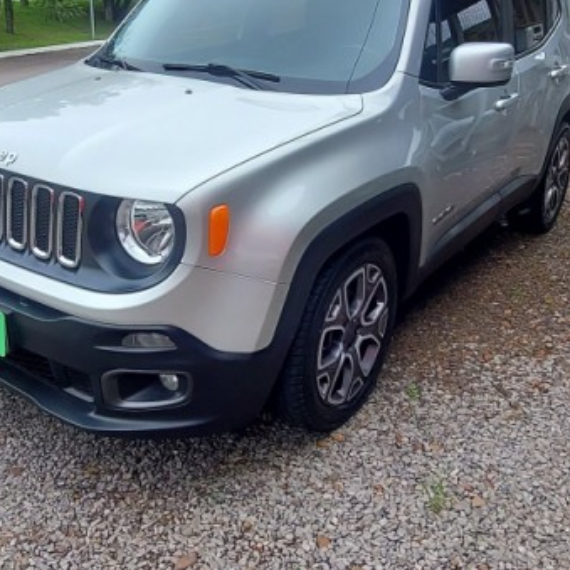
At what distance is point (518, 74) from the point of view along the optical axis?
437 cm

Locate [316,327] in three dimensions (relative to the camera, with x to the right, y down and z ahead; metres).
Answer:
(0.11, 0.15, 2.86)

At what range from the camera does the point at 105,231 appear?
2.45 metres

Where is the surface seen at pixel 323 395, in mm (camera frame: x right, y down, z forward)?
(144, 427, 3061)

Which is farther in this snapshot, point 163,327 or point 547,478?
point 547,478

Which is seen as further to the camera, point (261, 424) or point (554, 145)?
point (554, 145)

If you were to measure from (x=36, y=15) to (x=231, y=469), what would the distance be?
147 feet

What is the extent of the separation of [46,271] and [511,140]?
289 centimetres

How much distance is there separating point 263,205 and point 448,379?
1572 mm

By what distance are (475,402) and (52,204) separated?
2.01m

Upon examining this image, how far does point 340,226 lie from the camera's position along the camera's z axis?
279 cm

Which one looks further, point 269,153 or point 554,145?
point 554,145

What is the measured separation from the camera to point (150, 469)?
2.95m

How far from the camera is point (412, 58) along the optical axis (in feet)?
10.7

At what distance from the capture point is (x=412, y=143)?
323 cm

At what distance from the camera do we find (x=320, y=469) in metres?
2.98

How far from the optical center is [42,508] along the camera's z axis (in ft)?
8.97

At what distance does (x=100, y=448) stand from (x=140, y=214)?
1.12 meters

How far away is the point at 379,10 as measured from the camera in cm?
337

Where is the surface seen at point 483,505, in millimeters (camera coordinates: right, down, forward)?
(689, 767, 2817)

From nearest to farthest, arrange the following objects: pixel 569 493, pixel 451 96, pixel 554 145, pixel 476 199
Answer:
pixel 569 493 → pixel 451 96 → pixel 476 199 → pixel 554 145

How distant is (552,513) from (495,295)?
199cm

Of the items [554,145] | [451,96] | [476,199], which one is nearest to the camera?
[451,96]
